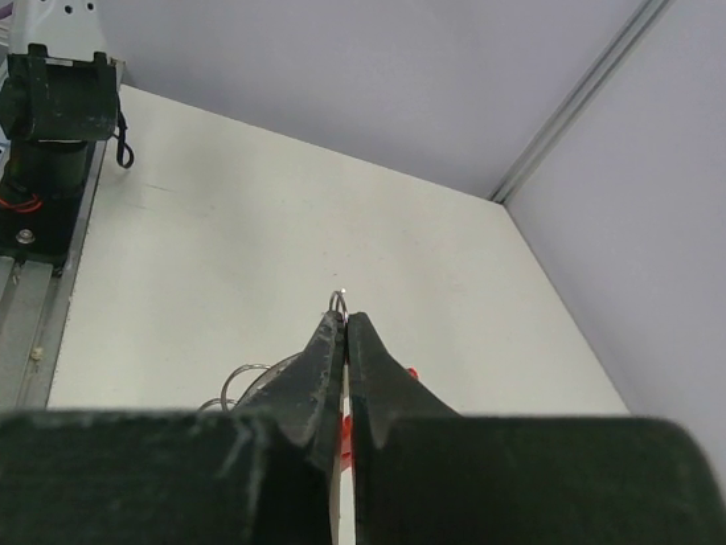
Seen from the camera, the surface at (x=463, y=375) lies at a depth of 0.605 metres.
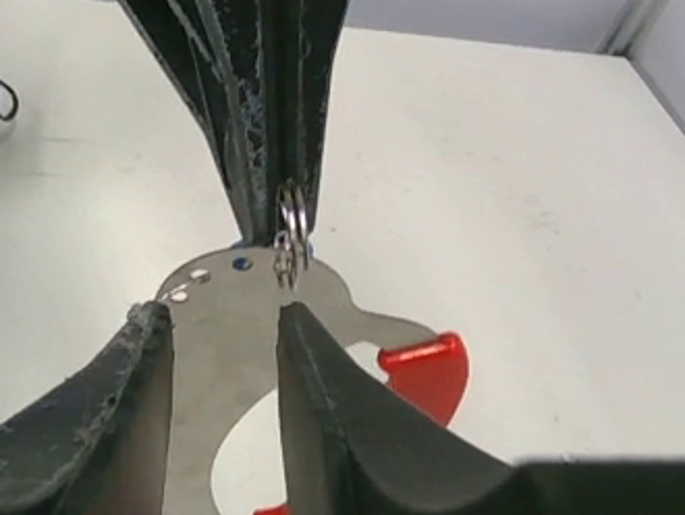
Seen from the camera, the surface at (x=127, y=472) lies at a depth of 0.086 metres.
